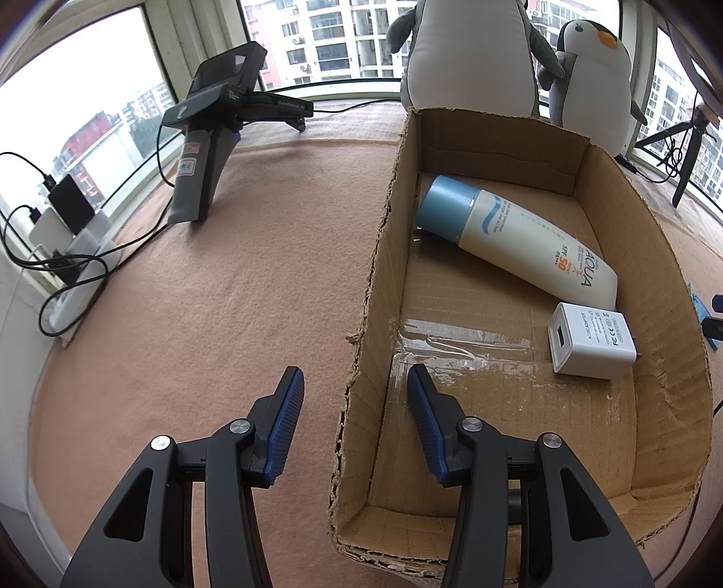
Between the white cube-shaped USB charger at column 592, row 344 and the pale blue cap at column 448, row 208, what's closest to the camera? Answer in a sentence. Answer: Comparing how far the white cube-shaped USB charger at column 592, row 344 and the pale blue cap at column 448, row 208 are from the camera, the nearer is the white cube-shaped USB charger.
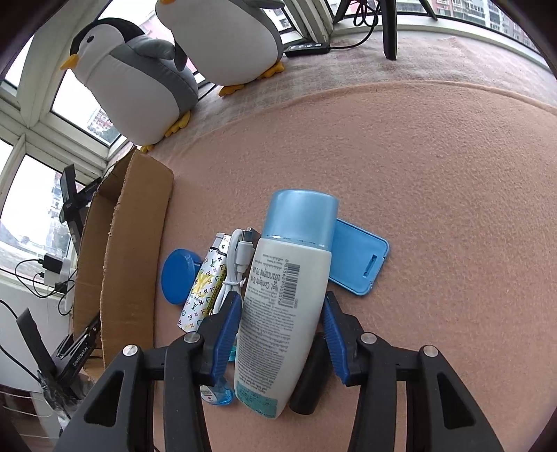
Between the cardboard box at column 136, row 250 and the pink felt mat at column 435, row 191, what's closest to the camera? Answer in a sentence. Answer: Comparing how far the cardboard box at column 136, row 250 and the pink felt mat at column 435, row 191 are from the camera, the nearer is the pink felt mat.
